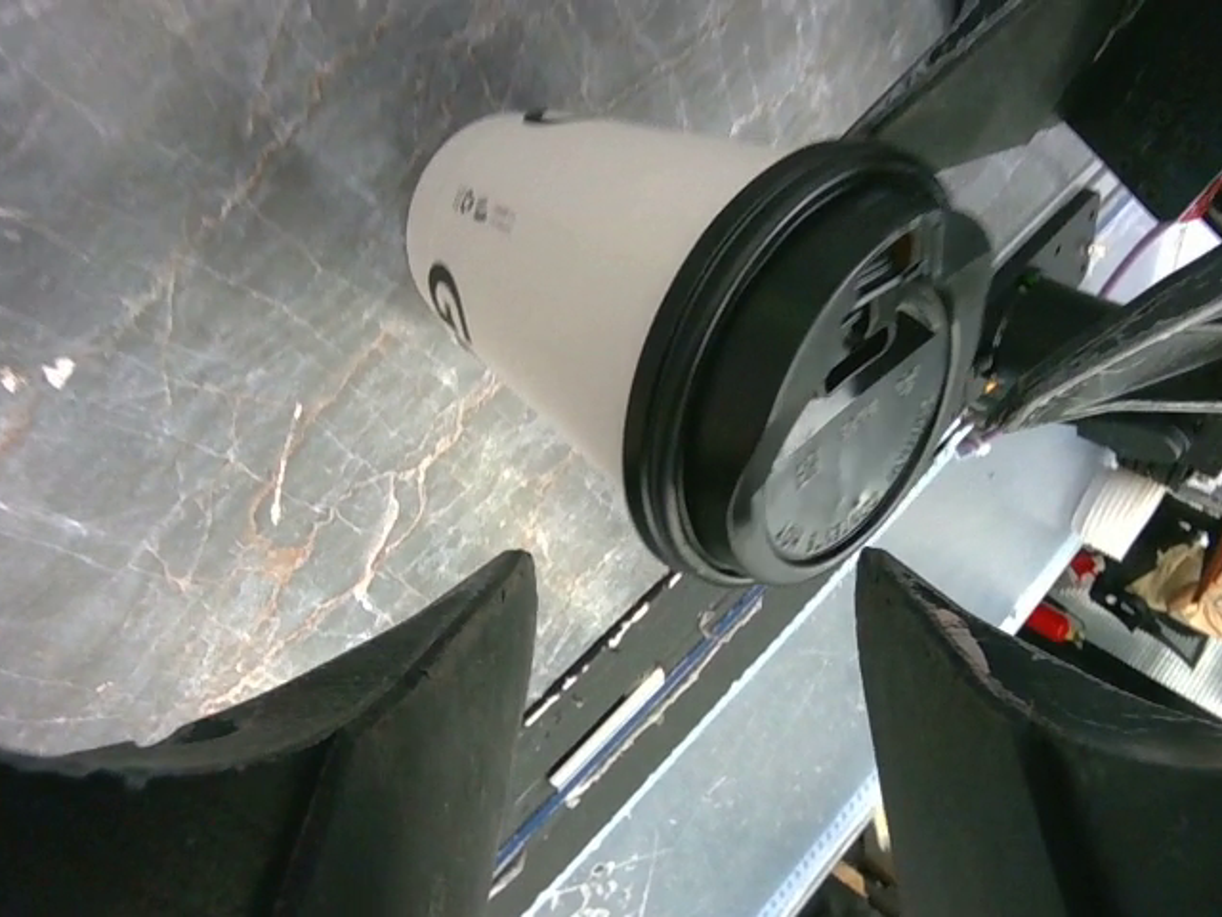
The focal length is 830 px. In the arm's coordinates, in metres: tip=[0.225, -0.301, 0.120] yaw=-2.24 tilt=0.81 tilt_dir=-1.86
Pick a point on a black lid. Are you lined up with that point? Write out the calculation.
Black lid: pixel (810, 344)
Going straight down, the gripper lands at: (691, 564)
Error right in the image ≈ 0.017 m
Error up in the image ≈ 0.041 m
Image right, in the arm's axes = (cos(yaw), sin(yaw)) = (cos(-2.24), sin(-2.24)) = (-0.620, -0.784)
Image up, in the arm's axes = (-sin(yaw), cos(yaw)) = (0.784, -0.620)
Move = error right × image right + error up × image up = 0.017 × (-0.620, -0.784) + 0.041 × (0.784, -0.620) = (0.022, -0.039) m
Target = tip + move = (0.225, -0.301) + (0.022, -0.039) = (0.247, -0.340) m
Length of the move = √(0.022² + (-0.039)²) = 0.045 m
Lined up (within 0.02 m)? 0.045 ≥ 0.02, so no
